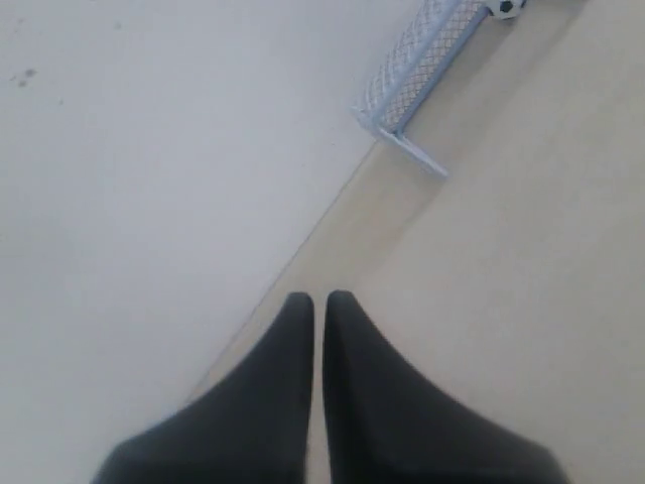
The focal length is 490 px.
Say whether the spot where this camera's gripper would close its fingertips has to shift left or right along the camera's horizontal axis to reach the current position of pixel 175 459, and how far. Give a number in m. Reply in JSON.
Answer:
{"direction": "left", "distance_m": 0.016}

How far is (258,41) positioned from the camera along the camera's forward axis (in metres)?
0.421

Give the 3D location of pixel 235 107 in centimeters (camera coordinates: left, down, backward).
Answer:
(7.7, -10.1, -44.7)

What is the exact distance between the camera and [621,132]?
37.9 cm

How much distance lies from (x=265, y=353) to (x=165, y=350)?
552 mm

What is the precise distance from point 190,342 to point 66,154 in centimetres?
29.0

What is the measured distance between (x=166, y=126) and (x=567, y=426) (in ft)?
1.262

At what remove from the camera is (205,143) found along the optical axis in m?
0.454

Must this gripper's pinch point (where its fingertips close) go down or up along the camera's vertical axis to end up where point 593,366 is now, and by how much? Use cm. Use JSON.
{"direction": "down", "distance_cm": 7.0}

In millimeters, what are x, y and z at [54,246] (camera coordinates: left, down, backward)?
(236, 24, -444)

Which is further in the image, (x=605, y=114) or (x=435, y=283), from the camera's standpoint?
(x=435, y=283)

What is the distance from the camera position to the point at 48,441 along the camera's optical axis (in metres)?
0.590

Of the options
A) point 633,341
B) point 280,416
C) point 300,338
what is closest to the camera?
point 280,416

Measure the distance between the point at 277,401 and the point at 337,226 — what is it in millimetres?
503

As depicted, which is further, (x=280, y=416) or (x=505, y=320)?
(x=505, y=320)

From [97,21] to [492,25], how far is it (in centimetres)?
35.9

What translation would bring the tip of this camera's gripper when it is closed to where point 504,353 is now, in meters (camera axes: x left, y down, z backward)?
(-0.143, 0.073, -0.274)

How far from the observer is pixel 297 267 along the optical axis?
0.596 metres

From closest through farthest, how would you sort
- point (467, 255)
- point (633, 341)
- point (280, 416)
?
point (280, 416) < point (633, 341) < point (467, 255)

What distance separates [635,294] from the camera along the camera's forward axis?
0.342 metres

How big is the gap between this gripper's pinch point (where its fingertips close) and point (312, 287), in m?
0.450

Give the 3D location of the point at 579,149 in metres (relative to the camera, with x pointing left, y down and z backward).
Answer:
(-0.206, -0.056, -0.398)

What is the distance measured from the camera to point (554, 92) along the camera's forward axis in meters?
0.427

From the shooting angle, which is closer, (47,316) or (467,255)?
(467,255)

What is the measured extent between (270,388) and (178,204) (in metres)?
0.428

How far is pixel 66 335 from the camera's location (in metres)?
0.508

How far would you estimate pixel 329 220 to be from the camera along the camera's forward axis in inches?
22.95
